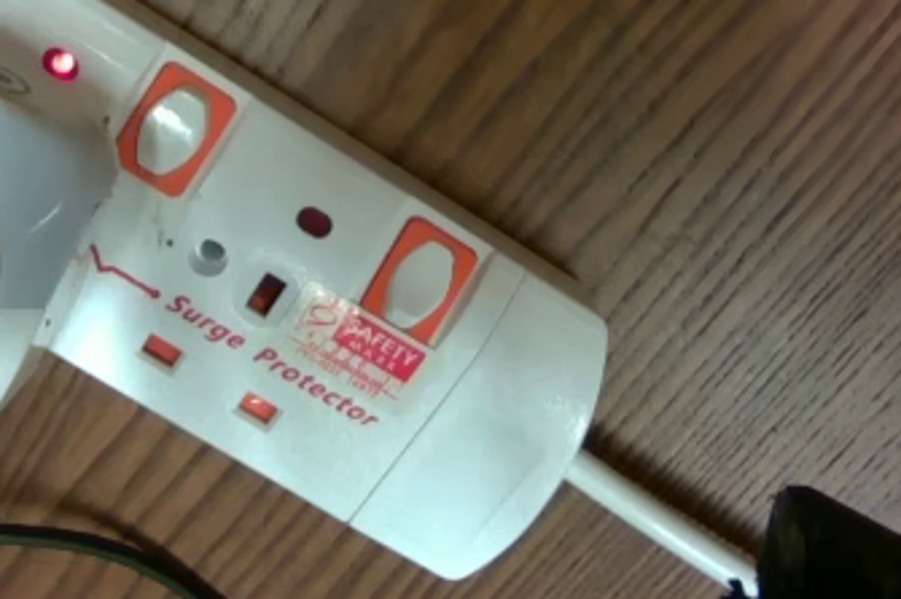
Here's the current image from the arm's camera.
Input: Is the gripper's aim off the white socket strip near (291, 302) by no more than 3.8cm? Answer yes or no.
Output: Yes.
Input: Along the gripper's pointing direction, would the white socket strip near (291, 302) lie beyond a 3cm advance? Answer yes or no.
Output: Yes.
